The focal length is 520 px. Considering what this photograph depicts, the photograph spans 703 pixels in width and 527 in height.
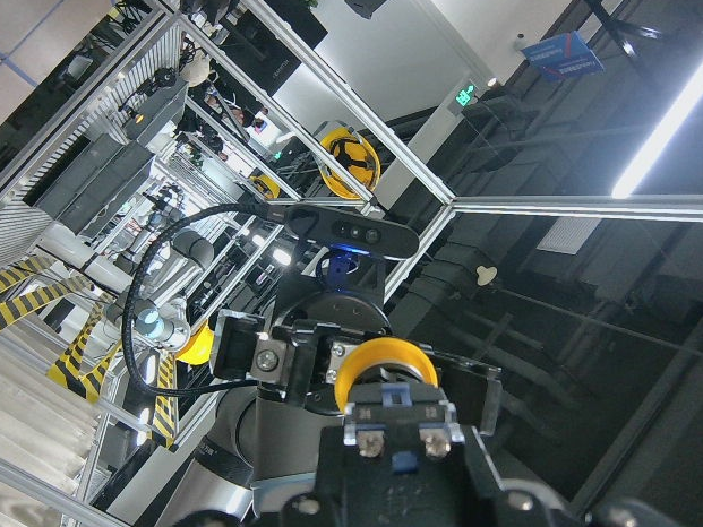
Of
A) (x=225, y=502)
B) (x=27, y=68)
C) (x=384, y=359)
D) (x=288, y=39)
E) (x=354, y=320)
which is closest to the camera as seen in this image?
(x=384, y=359)

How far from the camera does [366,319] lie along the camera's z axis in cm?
30.6

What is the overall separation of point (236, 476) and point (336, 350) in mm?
326

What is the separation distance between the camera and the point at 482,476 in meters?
0.119

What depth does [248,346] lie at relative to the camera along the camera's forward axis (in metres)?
0.242

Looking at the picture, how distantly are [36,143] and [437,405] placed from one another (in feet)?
5.130

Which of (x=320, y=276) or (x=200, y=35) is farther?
(x=200, y=35)

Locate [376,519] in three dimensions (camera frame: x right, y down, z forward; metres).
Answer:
(0.006, 0.058, 0.119)

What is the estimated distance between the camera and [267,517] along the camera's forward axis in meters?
0.108

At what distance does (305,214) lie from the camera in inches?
12.92

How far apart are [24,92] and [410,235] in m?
0.945

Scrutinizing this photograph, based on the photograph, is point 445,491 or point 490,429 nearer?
point 445,491

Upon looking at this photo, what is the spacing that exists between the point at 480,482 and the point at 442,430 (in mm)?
20

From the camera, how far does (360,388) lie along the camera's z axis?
16.1cm

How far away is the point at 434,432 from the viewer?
134 mm

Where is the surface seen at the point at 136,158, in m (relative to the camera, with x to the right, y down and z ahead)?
(-0.728, -0.355, 1.787)

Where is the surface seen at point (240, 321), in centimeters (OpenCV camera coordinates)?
(-5.1, 2.7, 24.4)

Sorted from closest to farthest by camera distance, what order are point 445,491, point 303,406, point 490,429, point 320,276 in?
point 445,491 → point 490,429 → point 303,406 → point 320,276

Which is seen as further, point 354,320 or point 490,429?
point 354,320

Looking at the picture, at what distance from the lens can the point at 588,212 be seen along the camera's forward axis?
45.31 inches

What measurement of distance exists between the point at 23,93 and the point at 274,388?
36.85 inches

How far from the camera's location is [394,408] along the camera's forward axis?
0.144 meters
